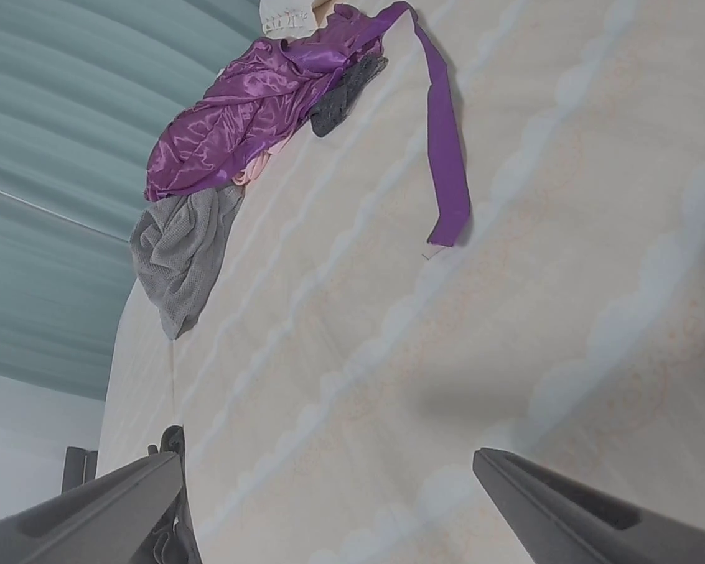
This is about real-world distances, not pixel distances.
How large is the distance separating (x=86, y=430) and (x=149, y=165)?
267.6 centimetres

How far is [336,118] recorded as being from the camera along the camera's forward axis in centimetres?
27.9

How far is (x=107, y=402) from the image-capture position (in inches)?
38.59

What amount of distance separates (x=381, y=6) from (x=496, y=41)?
0.751ft

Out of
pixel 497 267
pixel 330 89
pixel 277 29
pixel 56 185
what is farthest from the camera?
pixel 56 185

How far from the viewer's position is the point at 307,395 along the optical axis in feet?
0.62

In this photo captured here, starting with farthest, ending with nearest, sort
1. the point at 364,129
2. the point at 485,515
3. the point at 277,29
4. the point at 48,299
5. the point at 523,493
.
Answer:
the point at 48,299 > the point at 277,29 > the point at 364,129 > the point at 485,515 > the point at 523,493

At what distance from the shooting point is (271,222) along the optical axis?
315 millimetres

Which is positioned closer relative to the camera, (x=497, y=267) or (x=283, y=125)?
(x=497, y=267)

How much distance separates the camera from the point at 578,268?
0.347ft

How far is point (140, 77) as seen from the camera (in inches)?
43.48

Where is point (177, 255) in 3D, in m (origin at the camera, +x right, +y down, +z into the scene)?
(-0.220, -0.035, 0.372)

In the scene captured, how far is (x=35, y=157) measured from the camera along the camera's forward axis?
105.2 cm

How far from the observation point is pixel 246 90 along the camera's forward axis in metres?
0.35

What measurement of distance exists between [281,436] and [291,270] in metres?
0.12

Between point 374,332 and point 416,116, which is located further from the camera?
point 416,116

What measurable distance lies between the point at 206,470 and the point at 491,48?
39.6 cm

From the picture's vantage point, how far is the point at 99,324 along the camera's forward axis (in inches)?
69.01

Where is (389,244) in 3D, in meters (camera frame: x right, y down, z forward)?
(0.021, -0.022, 0.183)

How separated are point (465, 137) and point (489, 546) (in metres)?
0.19

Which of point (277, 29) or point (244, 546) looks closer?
point (244, 546)

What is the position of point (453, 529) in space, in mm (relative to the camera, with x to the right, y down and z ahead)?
(40, 93, 101)

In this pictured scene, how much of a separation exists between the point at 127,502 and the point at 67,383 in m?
2.98
